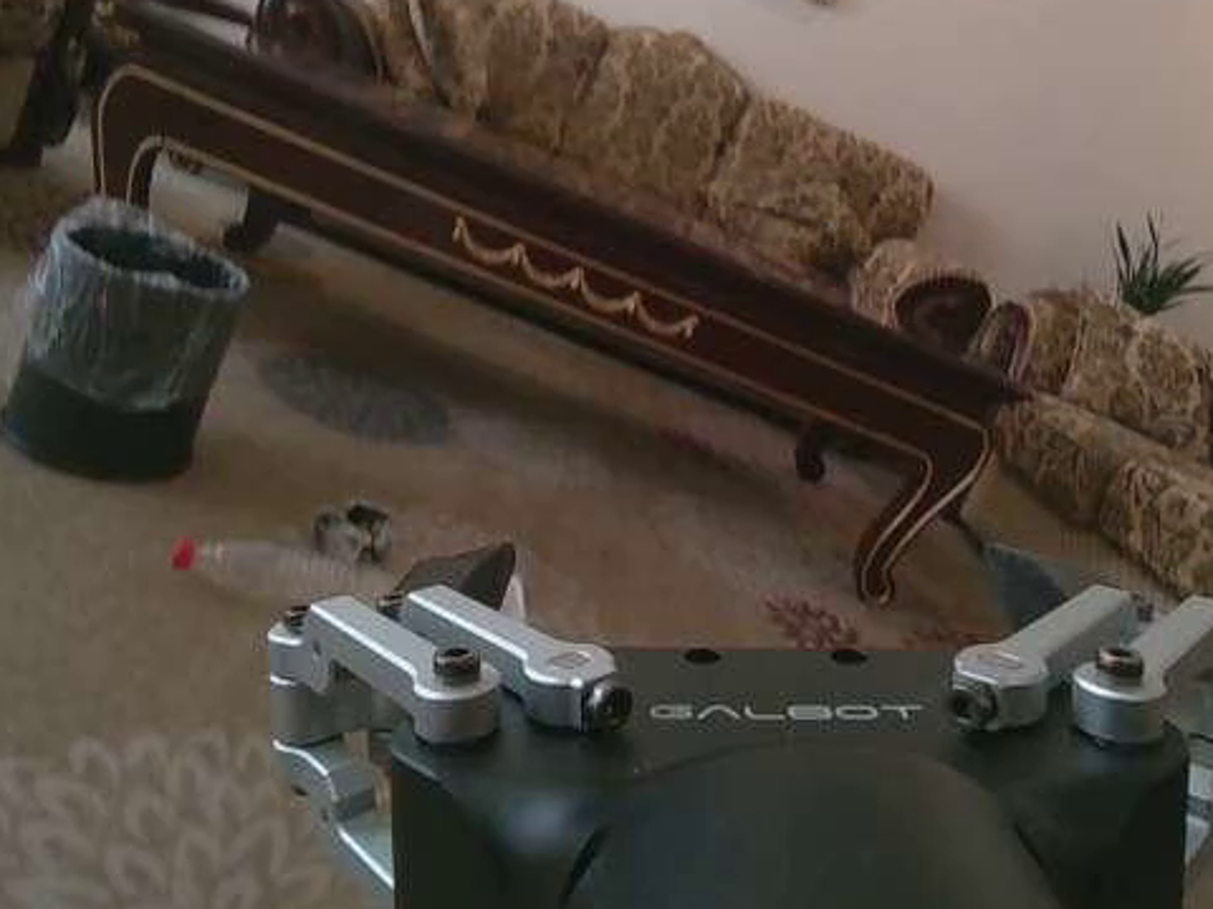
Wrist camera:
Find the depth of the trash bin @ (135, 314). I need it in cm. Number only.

113.5

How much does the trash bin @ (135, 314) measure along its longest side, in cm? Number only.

34.2

